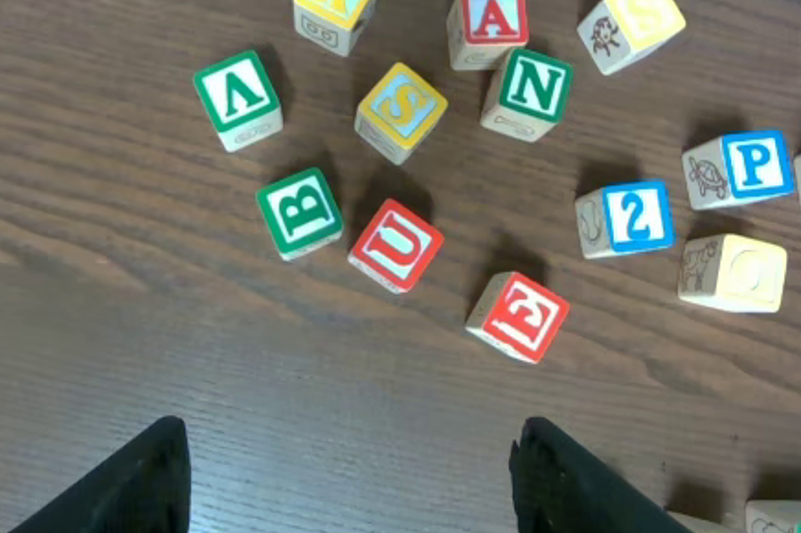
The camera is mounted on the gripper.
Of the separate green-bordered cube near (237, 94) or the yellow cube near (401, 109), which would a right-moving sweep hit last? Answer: the yellow cube
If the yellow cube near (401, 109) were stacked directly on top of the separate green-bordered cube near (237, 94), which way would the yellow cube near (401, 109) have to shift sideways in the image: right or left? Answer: left
